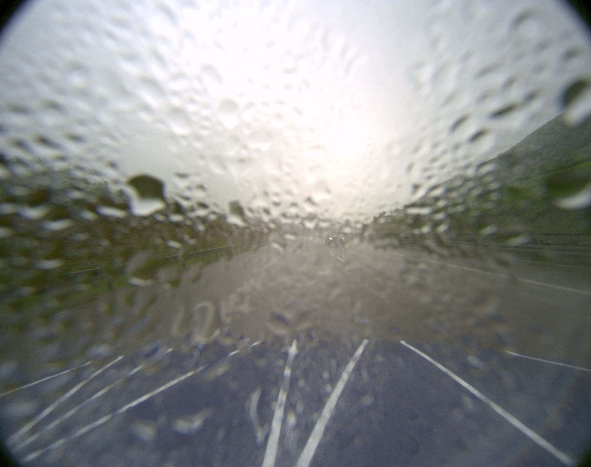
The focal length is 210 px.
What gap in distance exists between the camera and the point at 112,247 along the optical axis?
465 inches

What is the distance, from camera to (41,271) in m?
7.65

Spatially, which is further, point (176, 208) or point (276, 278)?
point (176, 208)

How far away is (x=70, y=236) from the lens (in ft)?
35.3

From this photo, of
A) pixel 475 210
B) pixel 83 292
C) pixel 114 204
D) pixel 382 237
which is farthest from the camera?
pixel 475 210

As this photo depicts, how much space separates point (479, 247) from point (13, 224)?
23.3 metres

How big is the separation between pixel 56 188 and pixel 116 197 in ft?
17.8

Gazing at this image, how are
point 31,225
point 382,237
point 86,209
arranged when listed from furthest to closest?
point 382,237 → point 86,209 → point 31,225

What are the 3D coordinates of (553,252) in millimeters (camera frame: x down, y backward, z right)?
(766, -8443, 10476)

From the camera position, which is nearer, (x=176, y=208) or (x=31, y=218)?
(x=31, y=218)

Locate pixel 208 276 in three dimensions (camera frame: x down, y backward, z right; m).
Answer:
(1.79, -8.63, -3.60)

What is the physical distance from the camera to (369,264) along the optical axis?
33.3ft

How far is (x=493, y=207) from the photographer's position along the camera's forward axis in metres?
39.8

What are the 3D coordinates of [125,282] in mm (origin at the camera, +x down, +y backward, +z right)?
(2108, -9038, -7331)

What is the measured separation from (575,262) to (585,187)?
3028cm

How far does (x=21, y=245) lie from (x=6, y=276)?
2.51 meters

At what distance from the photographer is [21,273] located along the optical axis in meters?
7.28

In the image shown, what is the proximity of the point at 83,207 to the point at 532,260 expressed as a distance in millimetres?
24828

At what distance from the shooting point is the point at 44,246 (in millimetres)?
9066

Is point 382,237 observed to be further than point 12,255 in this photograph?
Yes

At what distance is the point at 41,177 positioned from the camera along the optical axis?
11.5 m

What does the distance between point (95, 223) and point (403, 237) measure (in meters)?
28.7

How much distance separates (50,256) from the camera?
28.5ft
